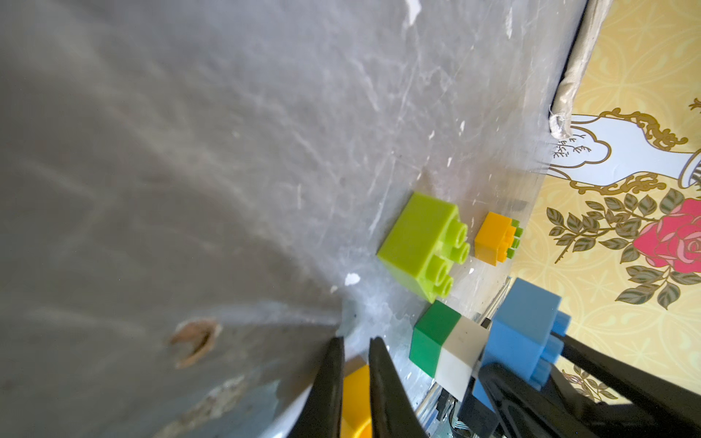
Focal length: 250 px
[request] How far away does point 303,204 sit from the point where this was shot?
[reply] In camera coordinates, point 303,204 has a depth of 6.3 centimeters.
[request] Give me the range from the camera to point 519,155.
[reply] The picture puts point 519,155 at a depth of 25.0 centimeters.
[request] Work out how far point 217,405 is from the camera's viewpoint.
[reply] The camera sees point 217,405 at a depth of 6.2 centimeters.
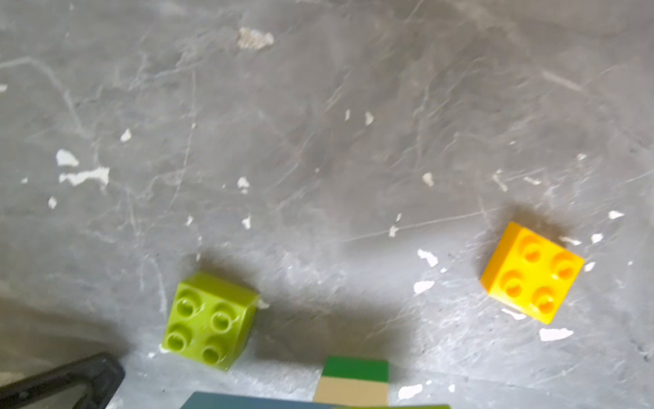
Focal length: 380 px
[request] How far away does point 24,160 sit from the point where this was shot?
[reply] In camera coordinates, point 24,160 has a depth of 20.6 centimeters.
[request] Give me the range from the camera to point 574,9.
[reply] The picture puts point 574,9 at a depth of 16.0 centimeters.
[request] Work out how far point 403,207 is from the camera's viewpoint.
[reply] The camera sees point 403,207 at a depth of 17.9 centimeters.
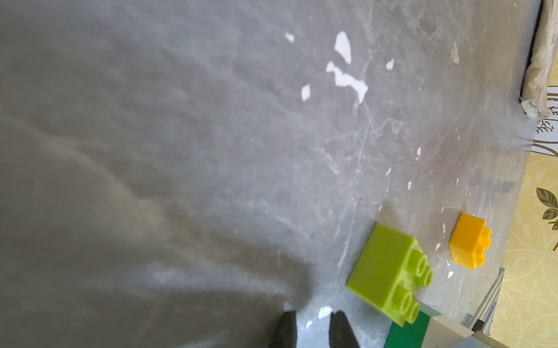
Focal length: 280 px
[request] How far away does point 475,194 sit from the point where this was shot?
[reply] In camera coordinates, point 475,194 has a depth of 24.6 centimeters.
[request] Give me the range from the camera to point 413,18.
[reply] The picture puts point 413,18 at a depth of 10.9 centimeters.
[request] Work out how far point 450,42 is from the camera's viewpoint.
[reply] The camera sees point 450,42 at a depth of 13.8 centimeters.
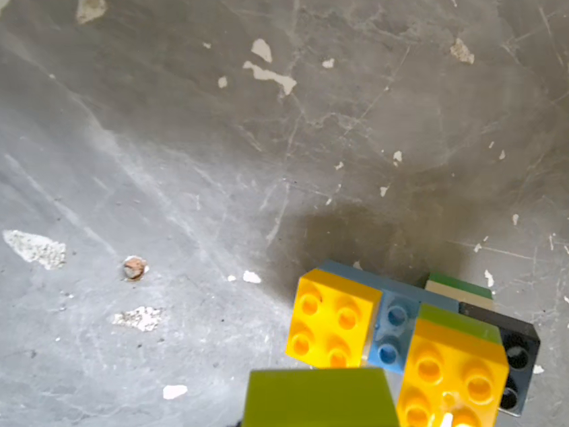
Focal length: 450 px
[request] How far away does point 50,172 sit from the point where this was shot?
[reply] In camera coordinates, point 50,172 has a depth of 17.9 centimeters.
[request] Give me the range from the camera to point 246,48.
[reply] The picture puts point 246,48 at a depth of 19.0 centimeters.
[request] Work out how far point 196,182 is from the camera's viewpoint.
[reply] The camera sees point 196,182 at a depth of 19.5 centimeters.
